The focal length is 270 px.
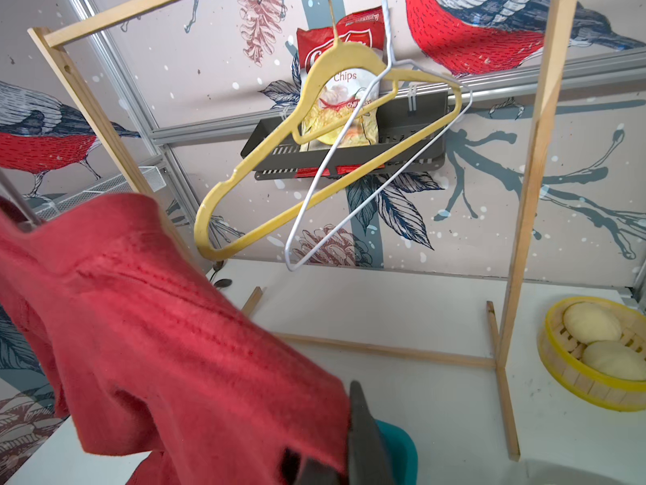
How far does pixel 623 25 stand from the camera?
1.217 feet

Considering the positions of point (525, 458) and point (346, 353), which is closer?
point (525, 458)

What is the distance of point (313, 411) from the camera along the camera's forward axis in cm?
6.8

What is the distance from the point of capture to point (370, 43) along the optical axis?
470 mm

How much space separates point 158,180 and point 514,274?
832 millimetres

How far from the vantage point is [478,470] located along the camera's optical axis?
0.383 m

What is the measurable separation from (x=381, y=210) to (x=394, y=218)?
3.9cm

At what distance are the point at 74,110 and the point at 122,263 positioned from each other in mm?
840

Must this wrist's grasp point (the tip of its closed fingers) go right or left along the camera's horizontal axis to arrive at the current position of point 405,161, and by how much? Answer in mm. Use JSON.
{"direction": "right", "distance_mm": 136}

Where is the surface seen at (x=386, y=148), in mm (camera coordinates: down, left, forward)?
(-143, -106, 439)

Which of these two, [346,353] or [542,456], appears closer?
[542,456]

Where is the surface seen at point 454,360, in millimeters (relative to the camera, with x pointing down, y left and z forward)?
(211, -254, 508)

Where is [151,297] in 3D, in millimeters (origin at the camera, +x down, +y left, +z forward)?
(16, 53, 89)

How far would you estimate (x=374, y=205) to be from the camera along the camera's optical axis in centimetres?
72.2

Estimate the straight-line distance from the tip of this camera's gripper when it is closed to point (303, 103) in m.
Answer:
0.248

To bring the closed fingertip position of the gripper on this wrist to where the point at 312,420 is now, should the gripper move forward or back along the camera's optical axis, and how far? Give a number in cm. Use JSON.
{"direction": "back", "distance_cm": 2.8}

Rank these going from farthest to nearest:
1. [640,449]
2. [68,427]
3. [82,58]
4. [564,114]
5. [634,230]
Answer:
[82,58] > [68,427] > [634,230] > [564,114] > [640,449]

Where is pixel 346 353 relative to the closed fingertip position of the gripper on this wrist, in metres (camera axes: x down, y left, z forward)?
(0.173, -0.046, 0.491)

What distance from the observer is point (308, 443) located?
0.212ft

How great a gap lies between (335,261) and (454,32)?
23.68 inches

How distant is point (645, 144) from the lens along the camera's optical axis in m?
0.438

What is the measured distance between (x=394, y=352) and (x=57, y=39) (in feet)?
2.275

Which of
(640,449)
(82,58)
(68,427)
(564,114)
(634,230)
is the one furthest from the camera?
(82,58)

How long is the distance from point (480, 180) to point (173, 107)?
31.80 inches

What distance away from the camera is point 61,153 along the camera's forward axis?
0.668 meters

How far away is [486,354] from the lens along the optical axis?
0.506 m

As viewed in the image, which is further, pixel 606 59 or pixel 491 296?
pixel 491 296
